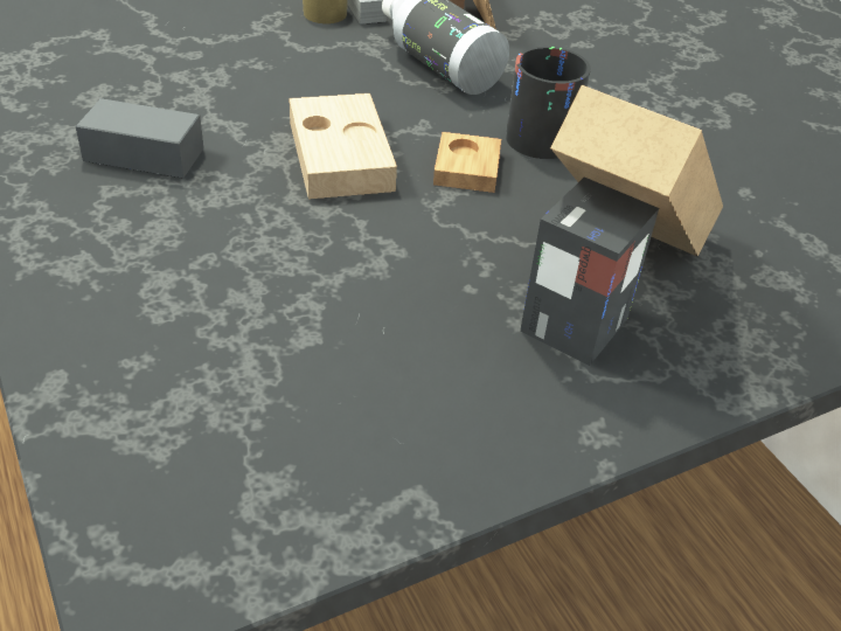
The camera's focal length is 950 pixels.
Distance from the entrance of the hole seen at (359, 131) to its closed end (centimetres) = 0.4
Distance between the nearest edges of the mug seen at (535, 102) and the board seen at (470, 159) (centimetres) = 1.7
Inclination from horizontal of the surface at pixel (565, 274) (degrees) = 90
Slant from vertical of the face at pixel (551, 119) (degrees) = 0
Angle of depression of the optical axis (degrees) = 43
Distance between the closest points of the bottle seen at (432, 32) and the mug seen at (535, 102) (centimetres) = 6.5
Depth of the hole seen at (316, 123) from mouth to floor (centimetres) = 1.2
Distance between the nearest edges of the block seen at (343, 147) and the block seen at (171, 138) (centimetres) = 8.6
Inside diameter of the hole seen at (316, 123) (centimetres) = 2.7
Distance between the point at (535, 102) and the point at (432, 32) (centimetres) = 16.7
